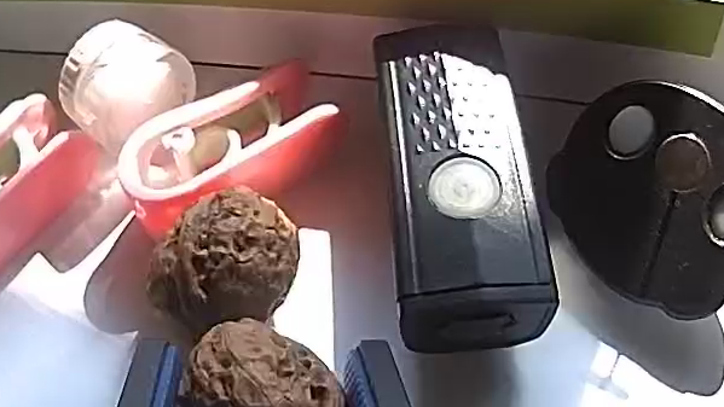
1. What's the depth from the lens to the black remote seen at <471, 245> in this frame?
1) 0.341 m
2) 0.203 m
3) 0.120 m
3
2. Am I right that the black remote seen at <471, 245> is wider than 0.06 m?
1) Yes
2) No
2
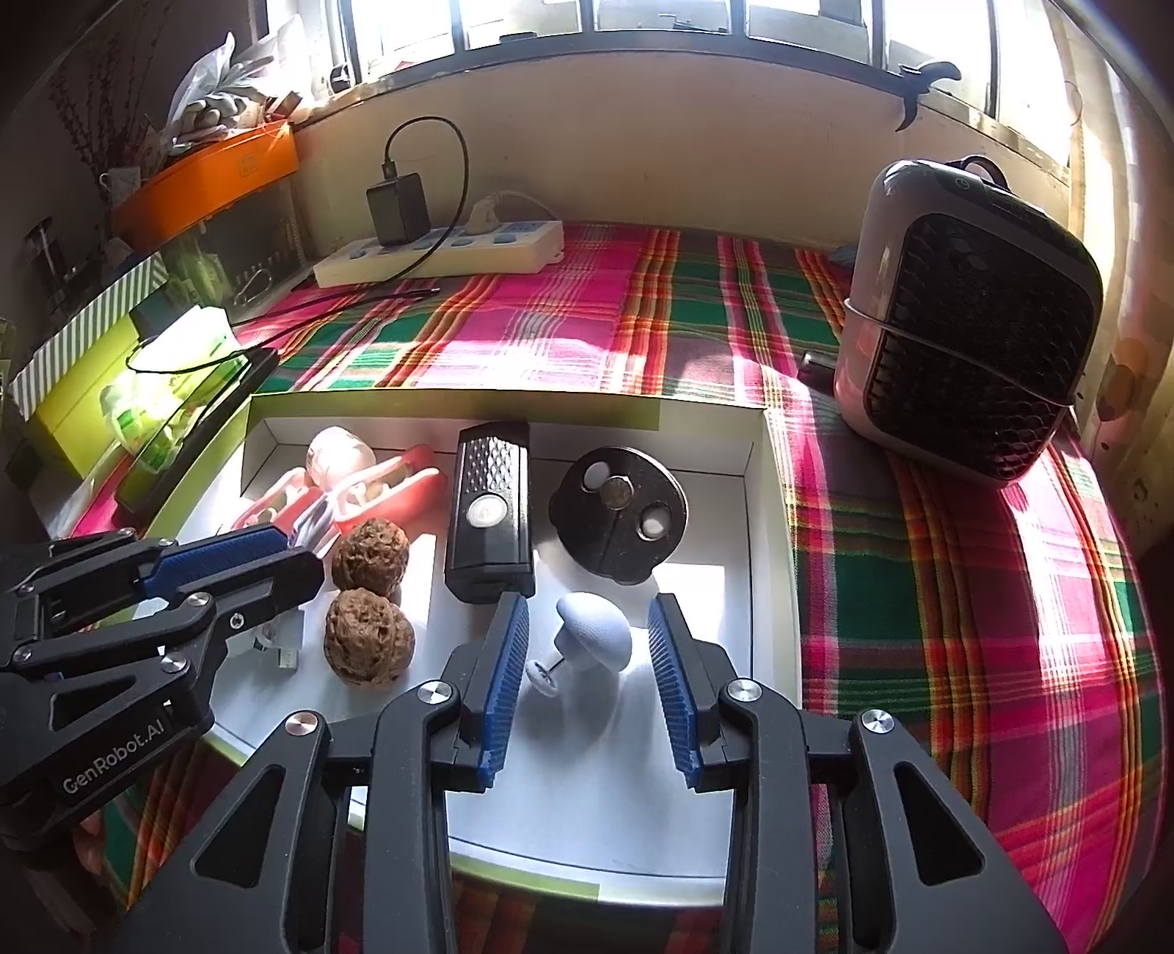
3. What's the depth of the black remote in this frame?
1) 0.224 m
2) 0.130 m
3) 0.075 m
2
